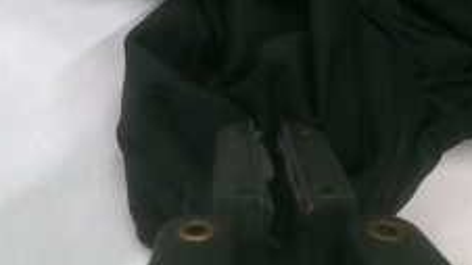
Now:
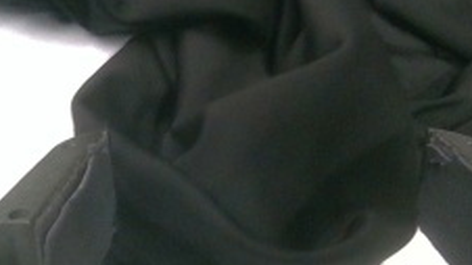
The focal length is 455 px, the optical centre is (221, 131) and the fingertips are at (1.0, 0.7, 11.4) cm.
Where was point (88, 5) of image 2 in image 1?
out of view
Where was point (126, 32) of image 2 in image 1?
out of view
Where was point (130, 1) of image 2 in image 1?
out of view
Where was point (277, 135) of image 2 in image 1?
[315, 90]
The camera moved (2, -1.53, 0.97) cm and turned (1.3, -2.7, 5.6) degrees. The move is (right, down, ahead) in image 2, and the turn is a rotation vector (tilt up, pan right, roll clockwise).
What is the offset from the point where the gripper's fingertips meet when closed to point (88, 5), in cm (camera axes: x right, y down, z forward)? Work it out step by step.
In image 1: out of view, so can't triangulate
Depth by eye ≈ 15.4 cm
Right of the camera = (x - centre x) × depth / focal length = (88 - 221) × 15.4 / 455 = -4.5 cm
Down from the camera = (y - centre y) × depth / focal length = (5 - 131) × 15.4 / 455 = -4.3 cm
From the fingertips = (right, down, depth) - fingertips = (-4.5, -4.3, 15.4) - (1.0, 0.7, 11.4) = (-5.5, -5.0, 4.0) cm
Between the fingers? no
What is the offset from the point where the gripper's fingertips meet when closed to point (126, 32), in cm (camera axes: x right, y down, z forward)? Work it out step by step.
In image 1: out of view, so can't triangulate
Depth by eye ≈ 16.3 cm
Right of the camera = (x - centre x) × depth / focal length = (126 - 221) × 16.3 / 455 = -3.4 cm
Down from the camera = (y - centre y) × depth / focal length = (32 - 131) × 16.3 / 455 = -3.5 cm
From the fingertips = (right, down, depth) - fingertips = (-3.4, -3.5, 16.3) - (1.0, 0.7, 11.4) = (-4.4, -4.2, 4.9) cm
Between the fingers? no
